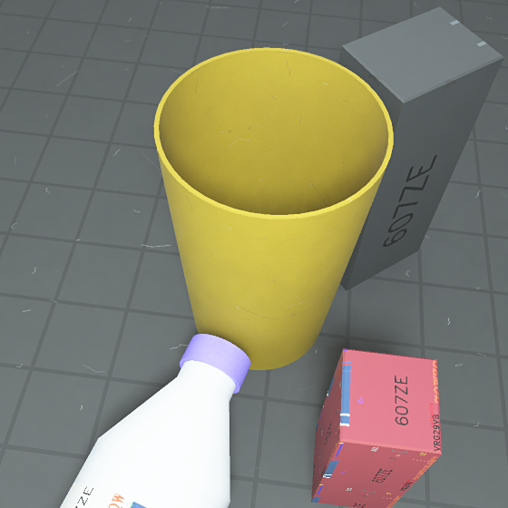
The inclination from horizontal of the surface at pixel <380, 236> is 90°.
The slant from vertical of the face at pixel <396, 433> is 90°.
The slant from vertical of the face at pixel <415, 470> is 0°.
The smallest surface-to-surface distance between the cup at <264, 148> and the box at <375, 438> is 3.0 cm.
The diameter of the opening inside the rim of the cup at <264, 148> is 8.3 cm.
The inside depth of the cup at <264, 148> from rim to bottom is 13.0 cm.
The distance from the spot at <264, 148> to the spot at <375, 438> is 14.1 cm.
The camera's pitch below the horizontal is 56°.
